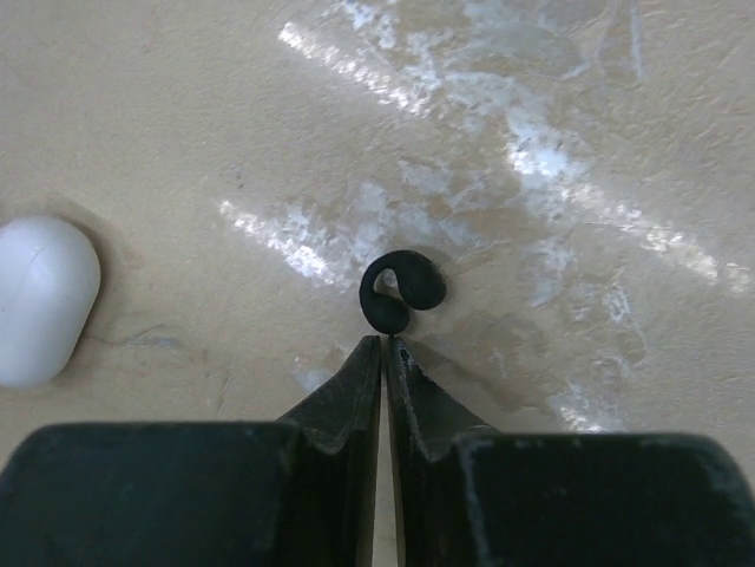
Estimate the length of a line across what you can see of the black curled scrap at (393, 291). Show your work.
Actual size ≈ 2.7 cm
Edge pixels: (363, 314), (432, 263)
Size in pixels = √((432 − 363)² + (314 − 263)²) = 86 px
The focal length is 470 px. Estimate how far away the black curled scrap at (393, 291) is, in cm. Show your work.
Distance from the camera = focal length × actual size / size in pixels = 470 × 2.7 / 86 = 14.8 cm
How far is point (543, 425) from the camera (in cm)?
14.6
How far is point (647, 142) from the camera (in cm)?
12.7
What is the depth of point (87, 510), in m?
0.030
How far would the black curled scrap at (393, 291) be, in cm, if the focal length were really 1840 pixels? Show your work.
Distance from the camera = focal length × actual size / size in pixels = 1840 × 2.7 / 86 = 57.8 cm
